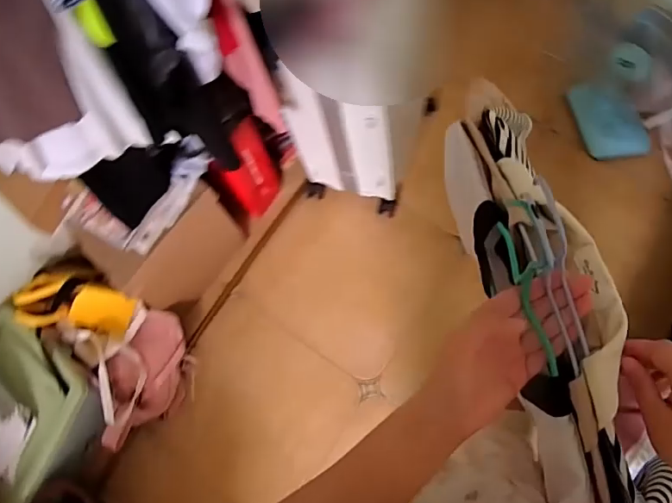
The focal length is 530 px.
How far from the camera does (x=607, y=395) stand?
14.31 inches

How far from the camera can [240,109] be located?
4.279 ft

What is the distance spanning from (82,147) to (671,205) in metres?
1.64

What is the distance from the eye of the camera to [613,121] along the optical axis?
1563mm

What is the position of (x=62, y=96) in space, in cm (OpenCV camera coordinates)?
(-49.0, -27.3, 82.4)

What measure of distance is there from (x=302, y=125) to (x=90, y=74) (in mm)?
622

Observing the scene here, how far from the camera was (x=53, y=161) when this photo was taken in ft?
3.12

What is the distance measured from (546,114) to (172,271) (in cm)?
129.9

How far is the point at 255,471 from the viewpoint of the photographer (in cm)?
138.2

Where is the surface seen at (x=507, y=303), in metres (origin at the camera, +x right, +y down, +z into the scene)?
(0.135, 0.041, 0.404)

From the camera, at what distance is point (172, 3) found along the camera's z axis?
2.376ft

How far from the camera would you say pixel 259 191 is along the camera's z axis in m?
1.58

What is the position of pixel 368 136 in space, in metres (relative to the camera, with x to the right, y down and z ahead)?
(0.076, -0.274, 1.245)

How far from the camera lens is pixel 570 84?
5.427 ft

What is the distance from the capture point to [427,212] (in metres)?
1.52
